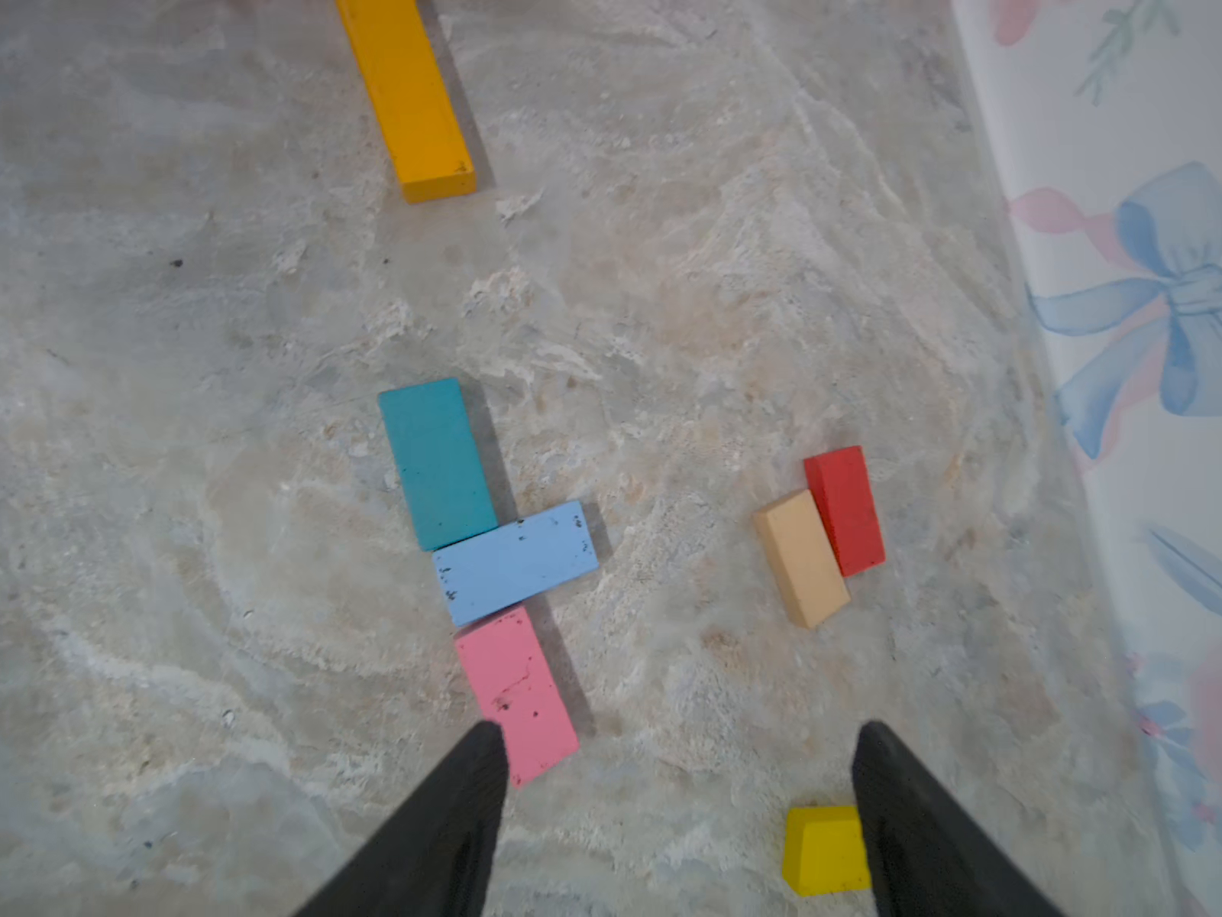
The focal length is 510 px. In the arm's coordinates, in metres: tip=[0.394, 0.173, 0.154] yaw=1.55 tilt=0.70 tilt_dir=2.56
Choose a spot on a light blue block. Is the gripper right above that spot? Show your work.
Light blue block: pixel (537, 552)
Where the gripper would land: (557, 617)
Offset right in the picture: about -0.012 m
Offset up in the picture: about 0.027 m
Picture right, in the arm's axes = (cos(yaw), sin(yaw)) = (cos(1.55), sin(1.55)) = (0.021, 1.000)
Picture up, in the arm's axes = (-sin(yaw), cos(yaw)) = (-1.000, 0.021)
Move = offset right * picture right + offset up * picture up = -0.012 * (0.021, 1.000) + 0.027 * (-1.000, 0.021) = (-0.027, -0.011) m
Goal = tip + move = (0.394, 0.173) + (-0.027, -0.011) = (0.367, 0.162) m
Distance to move = sqrt((-0.027)^2 + (-0.011)^2) = 0.029 m
Lined up (within 0.02 m)? 0.029 >= 0.02, so no
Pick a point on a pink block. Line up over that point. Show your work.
Pink block: pixel (501, 654)
Where the gripper would land: (557, 617)
Offset right in the picture: about -0.024 m
Offset up in the picture: about -0.009 m
Picture right, in the arm's axes = (cos(yaw), sin(yaw)) = (cos(1.55), sin(1.55)) = (0.021, 1.000)
Picture up, in the arm's axes = (-sin(yaw), cos(yaw)) = (-1.000, 0.021)
Move = offset right * picture right + offset up * picture up = -0.024 * (0.021, 1.000) + (-0.009) * (-1.000, 0.021) = (0.008, -0.024) m
Goal = tip + move = (0.394, 0.173) + (0.008, -0.024) = (0.402, 0.149) m
Distance to move = sqrt(0.008^2 + (-0.024)^2) = 0.025 m
Lined up to begin with (within 0.02 m)? 0.025 >= 0.02, so no
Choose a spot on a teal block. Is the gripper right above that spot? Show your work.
Teal block: pixel (425, 418)
Where the gripper would land: (557, 617)
Offset right in the picture: about -0.056 m
Offset up in the picture: about 0.075 m
Picture right, in the arm's axes = (cos(yaw), sin(yaw)) = (cos(1.55), sin(1.55)) = (0.021, 1.000)
Picture up, in the arm's axes = (-sin(yaw), cos(yaw)) = (-1.000, 0.021)
Move = offset right * picture right + offset up * picture up = -0.056 * (0.021, 1.000) + 0.075 * (-1.000, 0.021) = (-0.076, -0.054) m
Goal = tip + move = (0.394, 0.173) + (-0.076, -0.054) = (0.318, 0.119) m
Distance to move = sqrt((-0.076)^2 + (-0.054)^2) = 0.093 m
Lined up (within 0.02 m)? 0.093 >= 0.02, so no
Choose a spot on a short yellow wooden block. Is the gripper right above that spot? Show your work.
Short yellow wooden block: pixel (791, 529)
Where the gripper would land: (557, 617)
Offset right in the picture: about 0.111 m
Offset up in the picture: about 0.035 m
Picture right, in the arm's axes = (cos(yaw), sin(yaw)) = (cos(1.55), sin(1.55)) = (0.021, 1.000)
Picture up, in the arm's axes = (-sin(yaw), cos(yaw)) = (-1.000, 0.021)
Move = offset right * picture right + offset up * picture up = 0.111 * (0.021, 1.000) + 0.035 * (-1.000, 0.021) = (-0.033, 0.112) m
Goal = tip + move = (0.394, 0.173) + (-0.033, 0.112) = (0.361, 0.285) m
Distance to move = sqrt((-0.033)^2 + 0.112^2) = 0.117 m
Lined up (within 0.02 m)? 0.117 >= 0.02, so no
